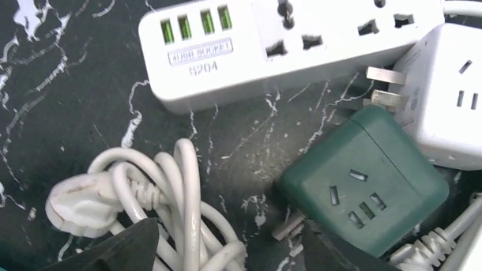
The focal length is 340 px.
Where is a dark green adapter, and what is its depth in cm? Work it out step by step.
Pixel: (364, 185)
Opposite edges: (324, 139), (405, 233)
Apparent size = sqrt((405 - 324)**2 + (233 - 139)**2) = 124 px
Physical size ~ 5.5 cm
Depth = focal length * physical size / apparent size = 340 * 5.5 / 124 = 15.1 cm
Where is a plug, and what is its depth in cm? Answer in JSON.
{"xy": [478, 86], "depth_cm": 15.1}
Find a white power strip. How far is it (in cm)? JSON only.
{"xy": [236, 47], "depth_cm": 17.8}
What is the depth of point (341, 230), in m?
0.149
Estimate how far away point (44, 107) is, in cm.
21.0
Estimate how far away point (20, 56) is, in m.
0.211
